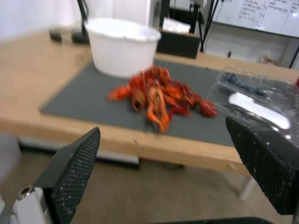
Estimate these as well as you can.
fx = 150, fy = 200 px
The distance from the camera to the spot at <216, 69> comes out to 63.6 centimetres.
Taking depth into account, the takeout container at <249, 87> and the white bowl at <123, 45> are 36.5 centimetres apart.
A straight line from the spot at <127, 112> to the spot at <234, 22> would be 273.9 centimetres long.
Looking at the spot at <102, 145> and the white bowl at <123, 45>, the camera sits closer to the spot at <102, 145>.
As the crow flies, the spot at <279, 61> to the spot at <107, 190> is 359.3 centimetres.
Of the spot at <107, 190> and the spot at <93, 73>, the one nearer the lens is the spot at <93, 73>.
